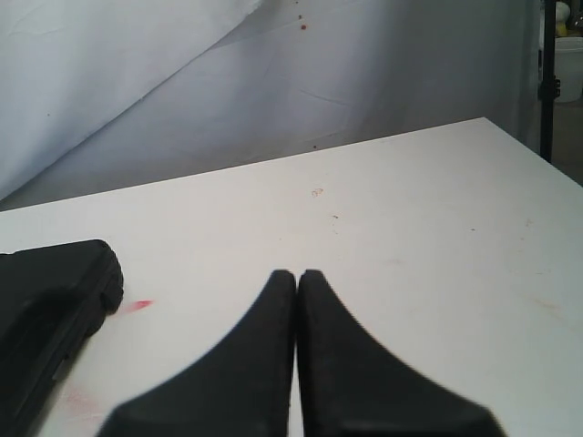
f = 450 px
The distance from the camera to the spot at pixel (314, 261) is 18.2 inches.
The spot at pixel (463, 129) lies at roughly 26.6 inches from the camera.
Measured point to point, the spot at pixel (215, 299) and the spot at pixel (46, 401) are 6.2 inches apart.
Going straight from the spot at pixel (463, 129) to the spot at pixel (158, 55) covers 22.3 inches.
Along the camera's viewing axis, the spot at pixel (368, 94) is 36.3 inches out.
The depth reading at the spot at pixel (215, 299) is 17.3 inches.
